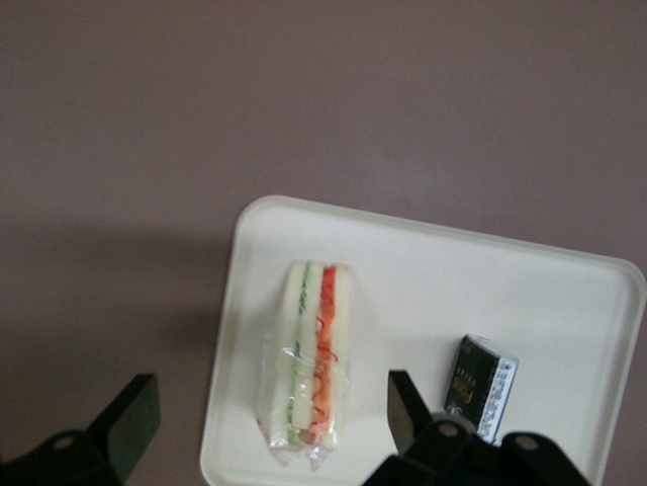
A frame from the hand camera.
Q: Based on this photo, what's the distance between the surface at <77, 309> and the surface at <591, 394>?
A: 0.468 m
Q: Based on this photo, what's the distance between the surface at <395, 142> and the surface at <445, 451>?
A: 0.277 m
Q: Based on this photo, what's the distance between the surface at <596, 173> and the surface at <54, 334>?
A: 0.492 m
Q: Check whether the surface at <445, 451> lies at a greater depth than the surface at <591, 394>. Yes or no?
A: no
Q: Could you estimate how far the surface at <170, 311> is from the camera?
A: 0.332 m
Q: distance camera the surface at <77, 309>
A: 0.325 m
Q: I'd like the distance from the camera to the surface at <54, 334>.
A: 0.325 m
